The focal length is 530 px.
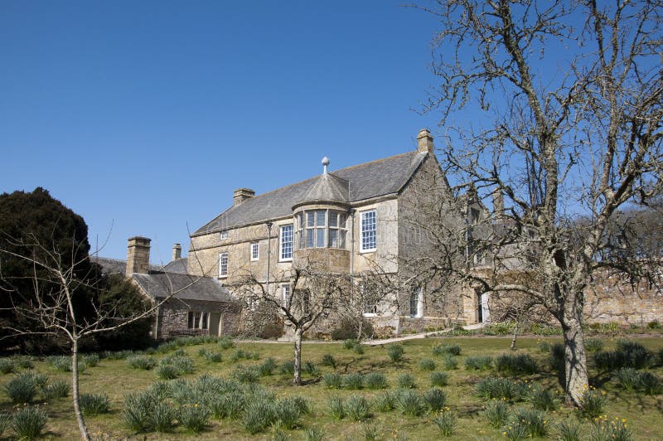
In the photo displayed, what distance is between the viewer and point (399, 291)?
11281mm

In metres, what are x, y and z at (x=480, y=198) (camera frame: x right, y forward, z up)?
(3.34, 11.95, 0.49)

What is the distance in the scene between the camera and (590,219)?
11.6 metres

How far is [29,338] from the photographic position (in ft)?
68.6

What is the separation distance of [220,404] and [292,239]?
65.1 ft

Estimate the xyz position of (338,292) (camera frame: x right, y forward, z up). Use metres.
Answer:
(0.22, 16.50, -2.22)

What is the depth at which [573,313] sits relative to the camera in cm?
1042

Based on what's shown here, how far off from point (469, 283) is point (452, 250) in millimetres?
912

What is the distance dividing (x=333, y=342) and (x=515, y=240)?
1296 cm

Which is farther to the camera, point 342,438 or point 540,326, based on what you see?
point 540,326

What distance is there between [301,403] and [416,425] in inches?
96.8

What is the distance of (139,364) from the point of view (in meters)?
18.4

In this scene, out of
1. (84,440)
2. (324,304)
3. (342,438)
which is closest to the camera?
(84,440)

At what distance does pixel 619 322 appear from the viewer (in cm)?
2419

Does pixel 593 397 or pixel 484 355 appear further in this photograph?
pixel 484 355

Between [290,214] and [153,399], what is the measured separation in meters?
20.5

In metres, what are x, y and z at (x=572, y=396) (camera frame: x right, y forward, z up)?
(4.81, 10.63, -3.52)

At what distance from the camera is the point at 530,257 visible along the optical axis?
36.1ft

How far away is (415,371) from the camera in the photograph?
1504 centimetres

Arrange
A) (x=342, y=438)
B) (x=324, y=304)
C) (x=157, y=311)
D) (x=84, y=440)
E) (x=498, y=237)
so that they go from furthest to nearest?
1. (x=157, y=311)
2. (x=324, y=304)
3. (x=498, y=237)
4. (x=342, y=438)
5. (x=84, y=440)

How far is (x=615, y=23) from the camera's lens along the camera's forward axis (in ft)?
37.6

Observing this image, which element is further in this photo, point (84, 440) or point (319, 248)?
point (319, 248)

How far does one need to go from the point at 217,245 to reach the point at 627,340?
2621cm
